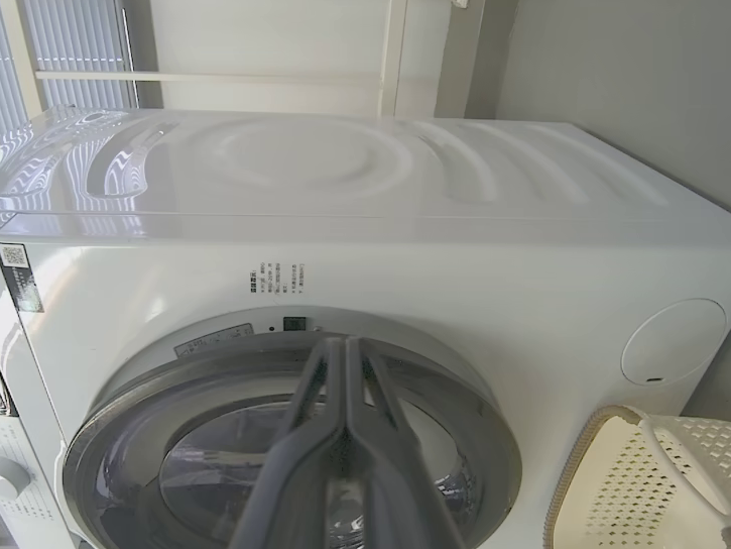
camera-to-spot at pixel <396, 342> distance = 41.0 centimeters
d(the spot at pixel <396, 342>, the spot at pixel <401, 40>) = 84.3 centimeters
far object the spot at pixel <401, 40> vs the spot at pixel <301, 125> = The spot at pixel <401, 40>
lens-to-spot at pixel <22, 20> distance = 93.0 centimeters
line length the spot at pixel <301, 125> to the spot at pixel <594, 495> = 56.9 centimeters
